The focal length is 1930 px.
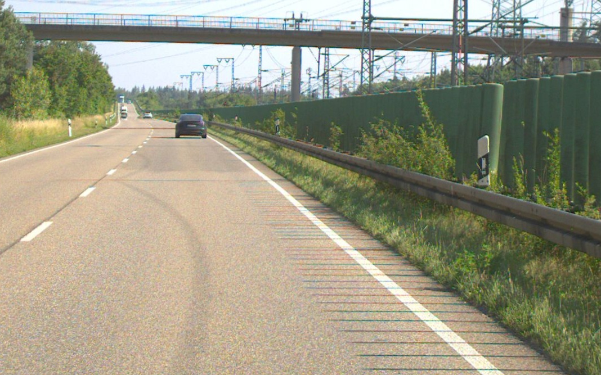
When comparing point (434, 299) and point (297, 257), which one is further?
point (297, 257)

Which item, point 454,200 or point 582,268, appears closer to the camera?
point 582,268

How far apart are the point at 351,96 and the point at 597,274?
99.4 feet

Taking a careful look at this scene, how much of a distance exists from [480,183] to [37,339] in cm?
1330

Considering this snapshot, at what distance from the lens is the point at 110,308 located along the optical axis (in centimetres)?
1504

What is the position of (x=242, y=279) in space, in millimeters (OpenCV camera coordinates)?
(-534, 843, 17736)

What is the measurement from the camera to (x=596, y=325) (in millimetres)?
12743

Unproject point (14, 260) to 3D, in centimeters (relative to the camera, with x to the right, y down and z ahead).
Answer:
(-290, 73, 1950)

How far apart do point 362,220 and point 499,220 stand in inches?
196

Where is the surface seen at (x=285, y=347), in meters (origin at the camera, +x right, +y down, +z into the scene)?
(-0.10, 1.05, 12.75)

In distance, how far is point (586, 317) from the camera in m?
13.3

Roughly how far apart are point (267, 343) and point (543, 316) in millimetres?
2157

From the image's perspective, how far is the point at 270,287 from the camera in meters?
17.1

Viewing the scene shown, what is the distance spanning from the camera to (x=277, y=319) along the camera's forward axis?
14422 mm

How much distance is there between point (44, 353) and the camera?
12.3m

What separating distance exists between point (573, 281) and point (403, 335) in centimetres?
318

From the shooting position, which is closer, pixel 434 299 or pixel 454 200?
pixel 434 299

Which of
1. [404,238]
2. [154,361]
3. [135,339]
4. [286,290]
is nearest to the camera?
[154,361]

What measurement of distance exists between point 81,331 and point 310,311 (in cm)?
221

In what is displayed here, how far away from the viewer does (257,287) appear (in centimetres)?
1709

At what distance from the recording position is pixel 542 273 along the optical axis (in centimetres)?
1685

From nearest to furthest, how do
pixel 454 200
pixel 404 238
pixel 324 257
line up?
1. pixel 324 257
2. pixel 404 238
3. pixel 454 200

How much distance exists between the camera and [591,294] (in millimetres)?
15109
